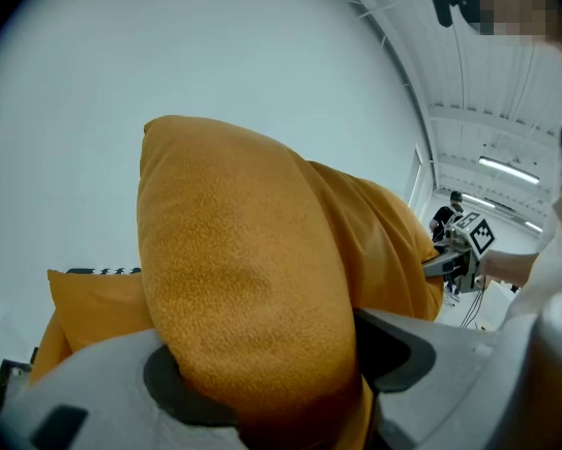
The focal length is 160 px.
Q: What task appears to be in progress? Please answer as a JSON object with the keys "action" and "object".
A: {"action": "gripping and handling", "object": "soft mustard-orange fabric item"}
Q: Compute the depth of the point at <394, 151> in camera coordinates.
A: 147 cm.
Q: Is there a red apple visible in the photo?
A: No, there is no red apple.
Q: The fabric located at <242, 285>: more than 3 cm from the lens or not? Return a boolean.
A: True
Q: What's the spatial distance between the fabric located at <242, 285> and the point at <402, 138>?
A: 237 cm.
Q: What's the distance from my viewpoint to the point at <301, 127>?
A: 77 cm.
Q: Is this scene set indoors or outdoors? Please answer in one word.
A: Indoors
